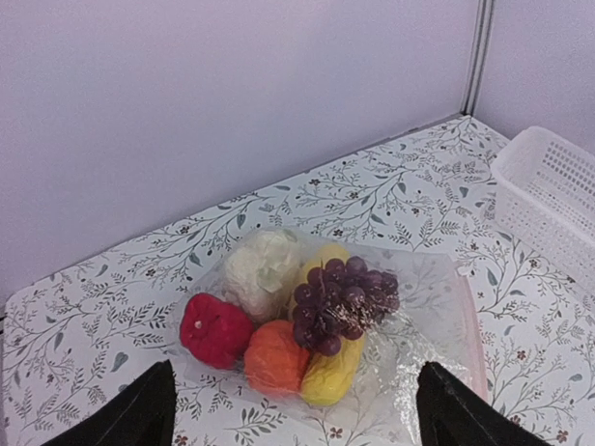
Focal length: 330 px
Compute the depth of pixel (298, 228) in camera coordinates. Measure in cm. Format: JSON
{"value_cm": 50.4}
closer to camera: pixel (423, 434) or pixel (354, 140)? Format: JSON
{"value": "pixel (423, 434)"}
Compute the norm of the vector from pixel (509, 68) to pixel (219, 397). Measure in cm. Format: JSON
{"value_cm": 87.7}
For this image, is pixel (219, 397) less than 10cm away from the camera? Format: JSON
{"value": false}
